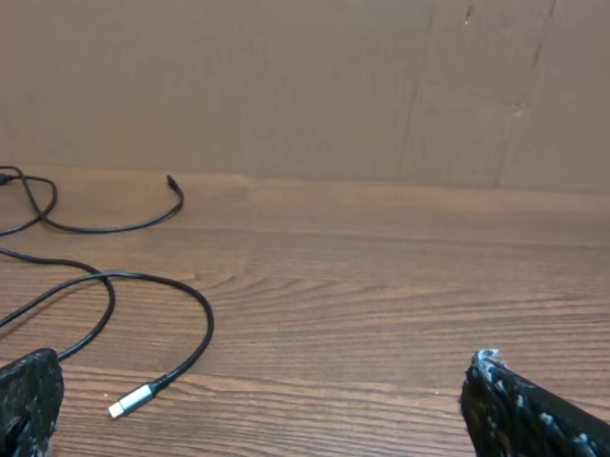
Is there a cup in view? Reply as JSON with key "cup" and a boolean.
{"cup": false}
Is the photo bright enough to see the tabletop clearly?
Yes, the lighting is even and the wood grain is easy to see.
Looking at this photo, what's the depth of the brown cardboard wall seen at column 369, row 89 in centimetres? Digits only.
57.1
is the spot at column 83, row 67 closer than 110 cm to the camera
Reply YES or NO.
YES
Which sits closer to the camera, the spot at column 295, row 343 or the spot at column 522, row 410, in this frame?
spot at column 522, row 410
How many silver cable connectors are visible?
Just one
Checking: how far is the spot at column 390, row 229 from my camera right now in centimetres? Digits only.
50.6
